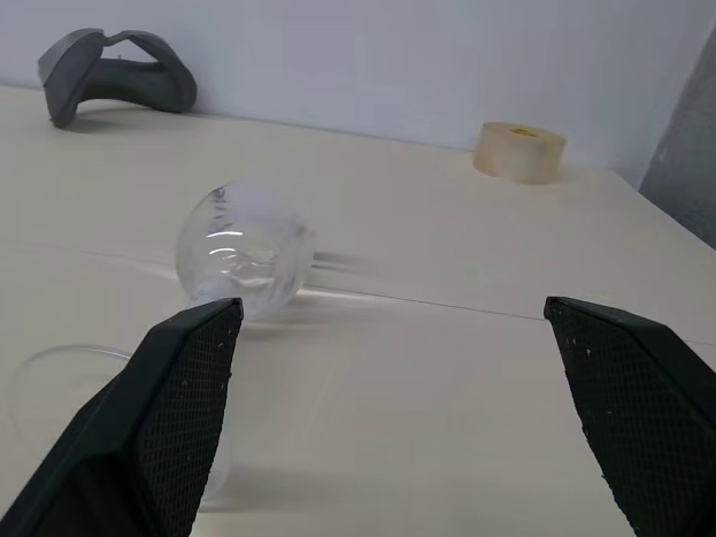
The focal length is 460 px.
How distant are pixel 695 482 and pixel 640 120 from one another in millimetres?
647

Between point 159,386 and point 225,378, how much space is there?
25mm

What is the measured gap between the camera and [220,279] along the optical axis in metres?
0.215

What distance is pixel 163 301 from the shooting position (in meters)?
0.257

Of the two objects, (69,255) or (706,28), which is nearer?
(69,255)

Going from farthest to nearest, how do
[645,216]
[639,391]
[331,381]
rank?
[645,216] > [331,381] > [639,391]

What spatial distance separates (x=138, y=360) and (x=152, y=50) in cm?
56.4

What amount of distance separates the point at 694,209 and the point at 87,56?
0.697m

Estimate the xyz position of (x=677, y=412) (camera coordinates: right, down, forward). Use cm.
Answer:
(4.5, 2.0, 6.4)

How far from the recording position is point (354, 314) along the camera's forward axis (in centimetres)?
26.6

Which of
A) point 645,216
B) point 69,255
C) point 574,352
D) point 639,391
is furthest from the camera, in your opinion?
point 645,216

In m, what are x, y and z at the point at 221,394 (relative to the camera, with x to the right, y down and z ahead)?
(-0.026, 0.024, 0.085)

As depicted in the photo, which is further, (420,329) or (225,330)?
(420,329)

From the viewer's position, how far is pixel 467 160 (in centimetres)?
59.0

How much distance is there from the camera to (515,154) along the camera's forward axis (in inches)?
19.91

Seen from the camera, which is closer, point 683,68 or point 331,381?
point 331,381

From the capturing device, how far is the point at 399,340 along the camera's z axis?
0.242 metres

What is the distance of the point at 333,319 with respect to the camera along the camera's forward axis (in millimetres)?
259

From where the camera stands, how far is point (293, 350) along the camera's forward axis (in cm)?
23.2

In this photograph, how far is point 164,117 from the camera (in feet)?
1.925

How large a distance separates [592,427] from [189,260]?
18.6 centimetres

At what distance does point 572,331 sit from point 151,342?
0.264 ft

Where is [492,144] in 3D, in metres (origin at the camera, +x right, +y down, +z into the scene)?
(0.154, -0.142, 0.520)
